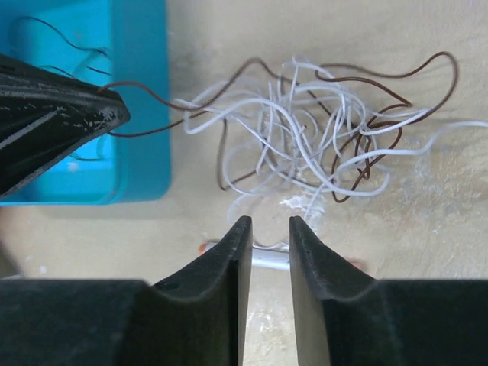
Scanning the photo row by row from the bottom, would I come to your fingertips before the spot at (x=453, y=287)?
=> no
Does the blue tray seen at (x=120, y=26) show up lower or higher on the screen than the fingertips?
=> higher
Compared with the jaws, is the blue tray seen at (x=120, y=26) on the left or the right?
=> left
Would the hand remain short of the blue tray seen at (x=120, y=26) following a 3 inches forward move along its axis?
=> yes
